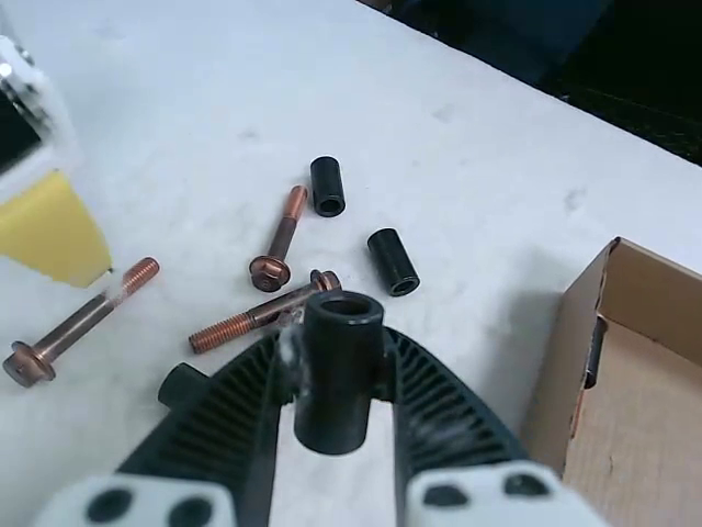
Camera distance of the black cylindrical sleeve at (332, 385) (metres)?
Close to 0.119 m.

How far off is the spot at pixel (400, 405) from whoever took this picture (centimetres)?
10.0 cm or so.

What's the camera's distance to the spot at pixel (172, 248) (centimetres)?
About 26.1 cm from the camera.

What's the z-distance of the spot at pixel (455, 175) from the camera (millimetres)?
346 mm or so.

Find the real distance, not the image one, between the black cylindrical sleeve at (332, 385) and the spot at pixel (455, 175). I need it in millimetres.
About 256 mm.

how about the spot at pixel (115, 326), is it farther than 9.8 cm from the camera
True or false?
true

